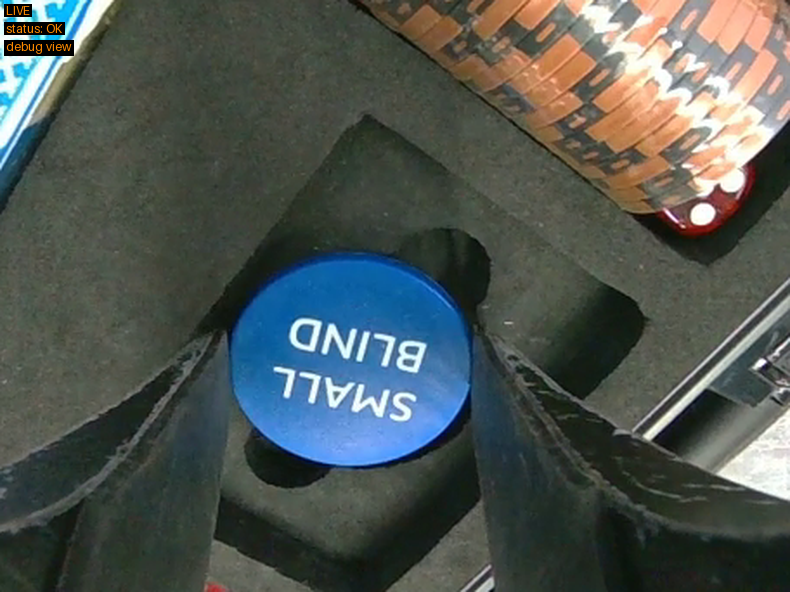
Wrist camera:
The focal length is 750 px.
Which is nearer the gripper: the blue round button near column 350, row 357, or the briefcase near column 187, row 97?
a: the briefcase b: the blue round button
b: the blue round button

